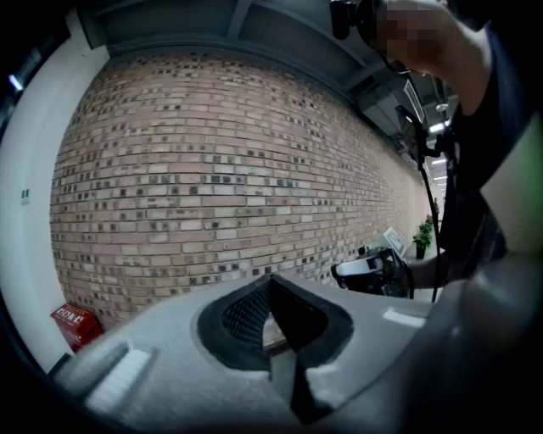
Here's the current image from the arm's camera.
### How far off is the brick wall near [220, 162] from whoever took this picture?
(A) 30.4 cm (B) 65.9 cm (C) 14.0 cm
B

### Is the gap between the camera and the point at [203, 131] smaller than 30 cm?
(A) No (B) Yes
A

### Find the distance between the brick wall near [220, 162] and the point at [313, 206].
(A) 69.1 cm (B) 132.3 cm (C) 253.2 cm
A

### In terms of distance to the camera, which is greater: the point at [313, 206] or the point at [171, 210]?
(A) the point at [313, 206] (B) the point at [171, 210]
A

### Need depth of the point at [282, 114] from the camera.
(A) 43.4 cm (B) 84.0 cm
B

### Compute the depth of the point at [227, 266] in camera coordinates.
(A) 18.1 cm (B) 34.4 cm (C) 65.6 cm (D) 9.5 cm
C

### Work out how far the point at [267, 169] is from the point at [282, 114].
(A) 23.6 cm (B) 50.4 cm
B

